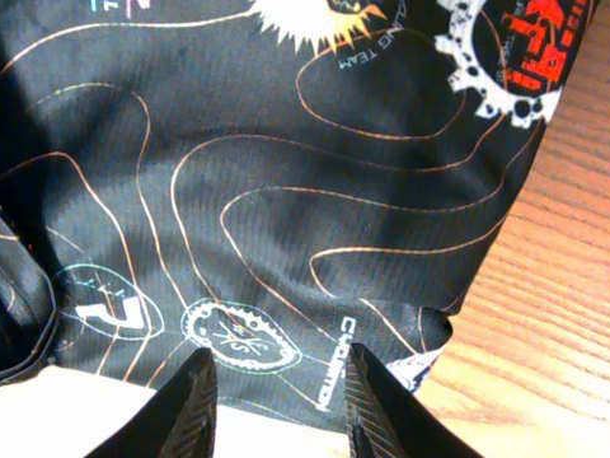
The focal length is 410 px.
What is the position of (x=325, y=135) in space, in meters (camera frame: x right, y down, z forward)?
(0.006, -0.026, 0.116)

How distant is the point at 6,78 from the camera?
119mm

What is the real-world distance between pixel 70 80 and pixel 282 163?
6.8 cm

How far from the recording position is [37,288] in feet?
0.477

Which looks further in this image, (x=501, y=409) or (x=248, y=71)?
(x=501, y=409)

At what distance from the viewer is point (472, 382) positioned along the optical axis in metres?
0.170

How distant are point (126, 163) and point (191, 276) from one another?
0.042 m

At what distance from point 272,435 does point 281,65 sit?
0.166 metres

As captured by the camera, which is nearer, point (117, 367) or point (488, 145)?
point (488, 145)

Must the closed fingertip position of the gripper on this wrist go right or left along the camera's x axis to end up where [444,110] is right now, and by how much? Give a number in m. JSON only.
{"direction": "right", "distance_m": 0.043}

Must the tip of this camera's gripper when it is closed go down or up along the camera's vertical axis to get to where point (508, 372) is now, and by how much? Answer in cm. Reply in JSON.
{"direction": "down", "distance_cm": 2.1}

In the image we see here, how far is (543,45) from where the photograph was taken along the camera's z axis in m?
0.105

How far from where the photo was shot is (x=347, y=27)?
0.346ft

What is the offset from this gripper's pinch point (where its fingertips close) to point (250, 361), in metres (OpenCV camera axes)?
(-0.014, 0.016, 0.061)

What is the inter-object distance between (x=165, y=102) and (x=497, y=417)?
0.179 metres

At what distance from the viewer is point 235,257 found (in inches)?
5.15

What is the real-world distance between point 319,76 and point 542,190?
0.254ft

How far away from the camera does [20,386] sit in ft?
0.635

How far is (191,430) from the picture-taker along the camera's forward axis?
6.9cm

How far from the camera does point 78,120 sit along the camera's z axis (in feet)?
0.402

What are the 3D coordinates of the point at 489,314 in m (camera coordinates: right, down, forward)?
(0.067, 0.031, 0.154)

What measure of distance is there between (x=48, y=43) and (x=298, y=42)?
0.240 ft

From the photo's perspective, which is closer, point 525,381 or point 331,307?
point 331,307

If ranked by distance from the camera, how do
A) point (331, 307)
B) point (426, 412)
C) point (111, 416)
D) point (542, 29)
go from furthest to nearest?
point (111, 416) → point (331, 307) → point (542, 29) → point (426, 412)

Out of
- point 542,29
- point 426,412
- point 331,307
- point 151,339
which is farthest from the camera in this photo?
point 151,339

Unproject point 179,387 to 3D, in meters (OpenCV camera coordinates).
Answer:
(-0.022, 0.028, 0.071)

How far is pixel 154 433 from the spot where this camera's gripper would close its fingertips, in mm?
41
